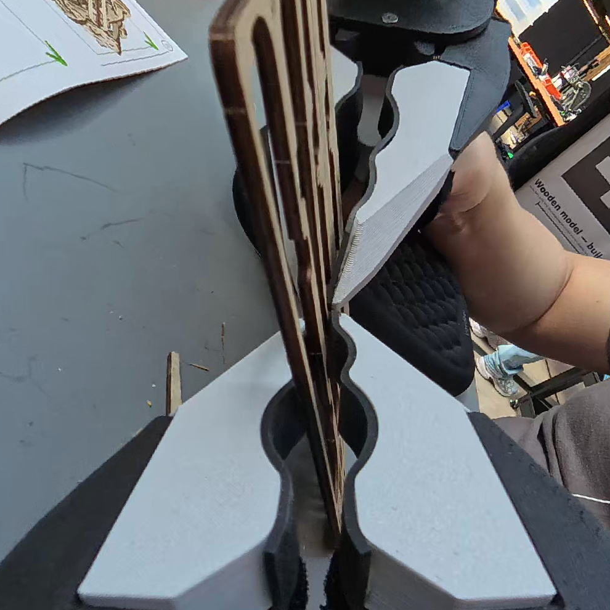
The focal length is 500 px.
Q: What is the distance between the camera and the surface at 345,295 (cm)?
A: 14.8
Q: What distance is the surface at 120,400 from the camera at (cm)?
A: 14.7
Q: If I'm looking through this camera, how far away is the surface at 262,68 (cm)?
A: 7.6
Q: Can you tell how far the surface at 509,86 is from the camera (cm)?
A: 385.6
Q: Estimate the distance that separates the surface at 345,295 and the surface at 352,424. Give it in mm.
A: 54
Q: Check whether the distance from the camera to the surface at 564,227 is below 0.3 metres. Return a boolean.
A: false
